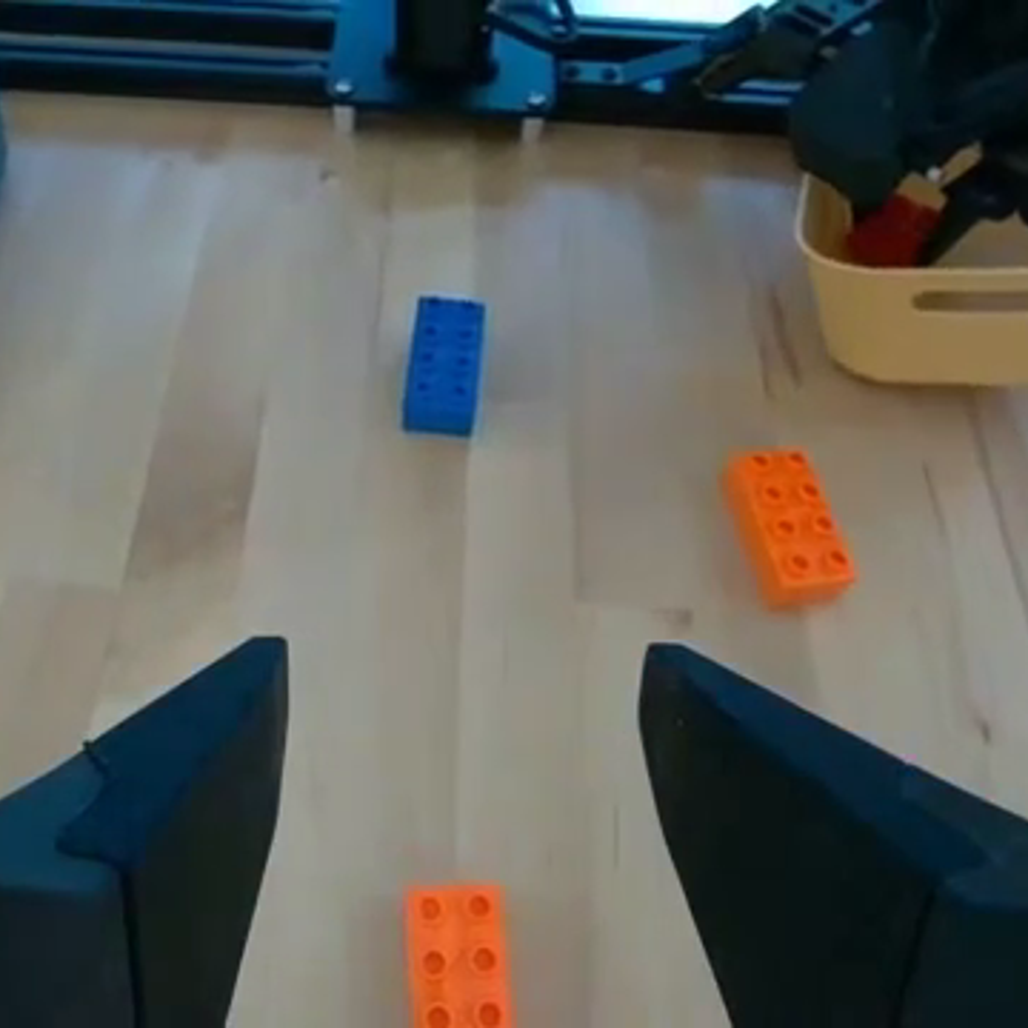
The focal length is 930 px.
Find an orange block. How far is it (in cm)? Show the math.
Position in the image: (461, 986)
Edges: (406, 961), (506, 953)
Size in pixels = √((506 − 406)² + (961 − 953)²) = 100 px
Actual size ≈ 3.2 cm
Distance from the camera = focal length × actual size / size in pixels = 930 × 3.2 / 100 = 29.8 cm
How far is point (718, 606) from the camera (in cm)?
38.4
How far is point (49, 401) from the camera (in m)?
0.432
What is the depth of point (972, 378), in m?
0.406
